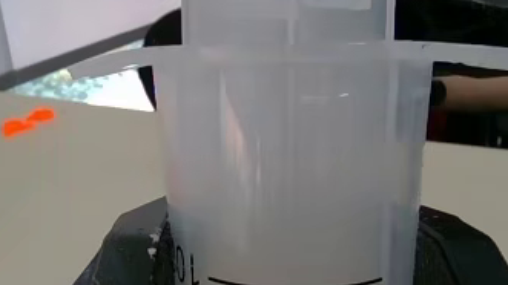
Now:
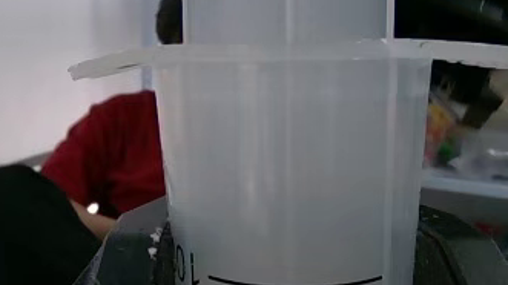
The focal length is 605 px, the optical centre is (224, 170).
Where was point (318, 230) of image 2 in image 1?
moved
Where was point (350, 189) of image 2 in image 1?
moved
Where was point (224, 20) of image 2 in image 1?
moved
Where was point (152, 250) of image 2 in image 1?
on the gripper
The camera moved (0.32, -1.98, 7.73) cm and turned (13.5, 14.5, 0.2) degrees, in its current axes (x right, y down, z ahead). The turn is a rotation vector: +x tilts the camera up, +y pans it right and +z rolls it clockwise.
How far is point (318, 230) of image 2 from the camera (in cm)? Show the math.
Match in image 1: it moved, so can't triangulate
Depth ~ 7.6 cm
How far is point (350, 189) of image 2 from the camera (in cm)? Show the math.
Match in image 1: it moved, so can't triangulate
Depth ~ 7.6 cm
